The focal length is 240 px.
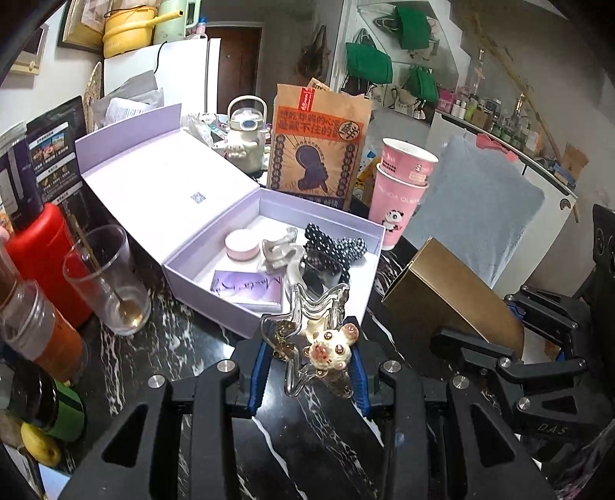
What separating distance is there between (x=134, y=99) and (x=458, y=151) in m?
1.050

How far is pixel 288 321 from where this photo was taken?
106 mm

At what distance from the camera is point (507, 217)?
0.600 meters

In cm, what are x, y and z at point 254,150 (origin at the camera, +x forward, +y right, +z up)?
(49.7, -12.2, 25.5)

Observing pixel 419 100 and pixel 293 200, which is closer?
pixel 293 200

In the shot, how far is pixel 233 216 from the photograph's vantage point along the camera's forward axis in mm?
342

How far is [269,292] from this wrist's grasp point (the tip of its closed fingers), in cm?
15.5

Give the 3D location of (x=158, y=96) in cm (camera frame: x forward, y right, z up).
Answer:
(39.4, -36.8, 40.9)

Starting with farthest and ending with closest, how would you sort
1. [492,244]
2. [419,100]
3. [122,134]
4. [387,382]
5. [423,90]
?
[419,100], [423,90], [492,244], [122,134], [387,382]

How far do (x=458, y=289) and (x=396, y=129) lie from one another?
7.937 feet

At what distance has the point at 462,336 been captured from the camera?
0.105 m

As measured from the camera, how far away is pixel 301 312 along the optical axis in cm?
10.9

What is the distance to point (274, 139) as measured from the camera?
335 millimetres

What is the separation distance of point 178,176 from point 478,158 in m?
0.942

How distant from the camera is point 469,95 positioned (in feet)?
3.771

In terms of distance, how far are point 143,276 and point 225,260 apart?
13.1 cm

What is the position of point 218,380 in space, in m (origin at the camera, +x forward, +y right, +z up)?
(0.069, -0.030, -0.041)

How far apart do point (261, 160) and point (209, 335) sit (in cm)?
44.8

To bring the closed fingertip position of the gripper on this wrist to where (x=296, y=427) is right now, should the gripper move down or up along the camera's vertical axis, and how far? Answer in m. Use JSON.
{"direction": "down", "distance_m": 0.124}

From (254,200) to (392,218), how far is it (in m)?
0.228

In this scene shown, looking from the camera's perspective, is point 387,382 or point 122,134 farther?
point 122,134

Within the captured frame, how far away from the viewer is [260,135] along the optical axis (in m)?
0.491

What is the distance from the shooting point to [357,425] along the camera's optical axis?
0.190m

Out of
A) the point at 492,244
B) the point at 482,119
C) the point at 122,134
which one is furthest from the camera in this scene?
the point at 482,119

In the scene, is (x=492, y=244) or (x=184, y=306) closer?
(x=184, y=306)

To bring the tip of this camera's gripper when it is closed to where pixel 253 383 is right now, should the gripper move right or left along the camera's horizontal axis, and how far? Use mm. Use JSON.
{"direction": "left", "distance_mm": 18}

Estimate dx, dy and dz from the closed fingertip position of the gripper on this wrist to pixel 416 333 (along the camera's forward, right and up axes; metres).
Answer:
(0.000, 0.069, -0.011)
